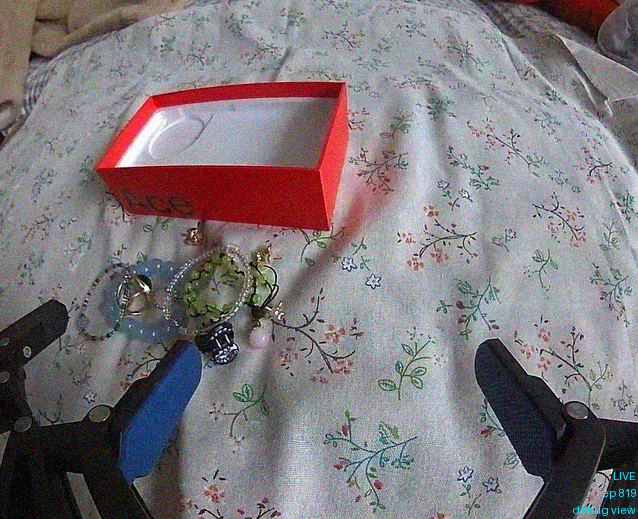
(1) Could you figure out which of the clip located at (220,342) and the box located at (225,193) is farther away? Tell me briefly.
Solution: Looks like the box.
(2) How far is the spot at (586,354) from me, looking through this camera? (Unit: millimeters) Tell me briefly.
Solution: Looks like 152 mm.
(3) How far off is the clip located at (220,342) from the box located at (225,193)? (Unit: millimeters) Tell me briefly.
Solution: Around 92 mm, point to point.
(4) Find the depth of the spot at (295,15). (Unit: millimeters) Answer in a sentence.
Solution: The depth is 375 mm.
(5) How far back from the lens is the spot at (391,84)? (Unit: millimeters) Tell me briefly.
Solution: Approximately 297 mm.
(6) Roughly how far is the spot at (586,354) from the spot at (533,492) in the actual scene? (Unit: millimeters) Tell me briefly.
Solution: About 96 mm.
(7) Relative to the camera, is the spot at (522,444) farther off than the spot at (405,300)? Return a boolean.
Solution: False
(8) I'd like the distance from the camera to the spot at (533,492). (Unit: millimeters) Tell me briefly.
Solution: 114 mm, roughly.
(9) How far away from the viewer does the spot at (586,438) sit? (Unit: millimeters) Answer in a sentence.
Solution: That's 47 mm.
